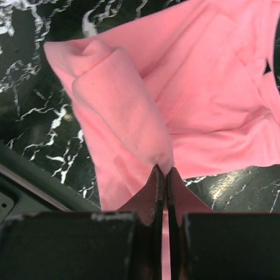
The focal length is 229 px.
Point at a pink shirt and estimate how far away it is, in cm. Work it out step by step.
Pixel: (213, 105)
Edges: (160, 12), (203, 175)
Size in pixels = √((203 - 160)² + (175 - 12)²) = 169 px
True size ≈ 19.5 cm
Depth = focal length · true size / size in pixels = 229 · 19.5 / 169 = 26.4 cm
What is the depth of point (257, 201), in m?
0.319
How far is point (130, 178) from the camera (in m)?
0.175
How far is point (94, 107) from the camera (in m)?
0.141
